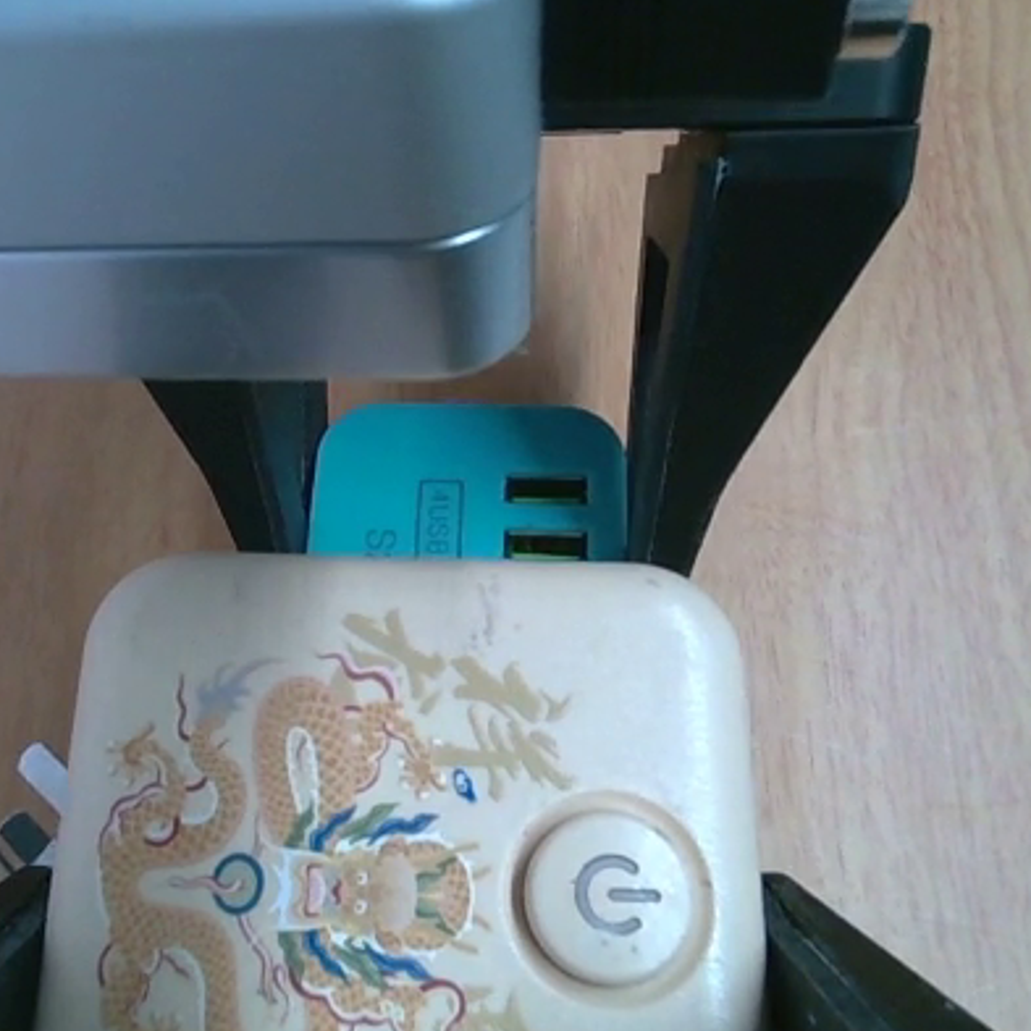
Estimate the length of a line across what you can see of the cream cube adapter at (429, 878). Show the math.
Real size ≈ 5.5 cm
Edges: (56, 878), (759, 878)
Apparent size = 759 − 56 = 703 px
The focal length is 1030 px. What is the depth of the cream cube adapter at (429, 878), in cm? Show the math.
Distance from the camera = focal length × real size ÷ apparent size = 1030 × 5.5 ÷ 703 = 8.1 cm
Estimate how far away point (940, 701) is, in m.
0.18
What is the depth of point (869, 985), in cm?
7.3
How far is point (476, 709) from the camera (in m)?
0.08
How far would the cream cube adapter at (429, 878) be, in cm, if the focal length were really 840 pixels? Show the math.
Distance from the camera = focal length × real size ÷ apparent size = 840 × 5.5 ÷ 703 = 6.6 cm
